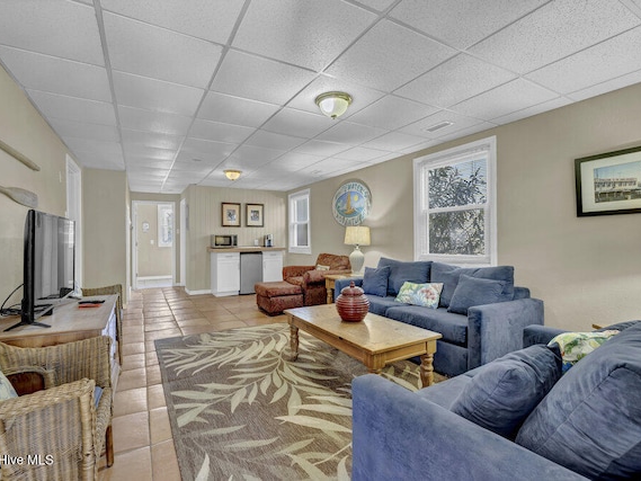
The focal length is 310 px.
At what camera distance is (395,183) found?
15.6ft

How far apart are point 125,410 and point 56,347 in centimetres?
91

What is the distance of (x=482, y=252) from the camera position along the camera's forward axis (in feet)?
12.4

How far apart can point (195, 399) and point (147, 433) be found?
1.38ft

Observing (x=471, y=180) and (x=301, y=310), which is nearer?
(x=301, y=310)

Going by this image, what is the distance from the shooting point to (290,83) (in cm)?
247

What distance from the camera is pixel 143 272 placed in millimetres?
9620

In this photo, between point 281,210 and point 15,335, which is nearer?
point 15,335

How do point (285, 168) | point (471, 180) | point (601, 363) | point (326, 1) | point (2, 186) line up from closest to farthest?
1. point (601, 363)
2. point (326, 1)
3. point (2, 186)
4. point (471, 180)
5. point (285, 168)

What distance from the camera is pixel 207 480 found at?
61.2 inches

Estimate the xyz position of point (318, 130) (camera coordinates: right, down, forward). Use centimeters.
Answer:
(-3, -125, 355)

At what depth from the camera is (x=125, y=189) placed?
18.0ft

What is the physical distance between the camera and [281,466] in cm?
166

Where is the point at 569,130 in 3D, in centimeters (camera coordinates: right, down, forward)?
(230, -103, 297)

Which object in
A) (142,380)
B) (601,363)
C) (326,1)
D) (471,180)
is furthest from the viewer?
(471,180)

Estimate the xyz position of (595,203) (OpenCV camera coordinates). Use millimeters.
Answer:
(2401, -327, 2808)

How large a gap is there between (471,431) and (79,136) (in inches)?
181

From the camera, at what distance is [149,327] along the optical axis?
169 inches

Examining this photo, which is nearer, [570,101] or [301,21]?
[301,21]

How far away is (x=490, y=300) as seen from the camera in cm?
290

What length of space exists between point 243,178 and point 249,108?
3.48m

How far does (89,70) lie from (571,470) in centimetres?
323

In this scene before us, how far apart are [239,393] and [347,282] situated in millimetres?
2199
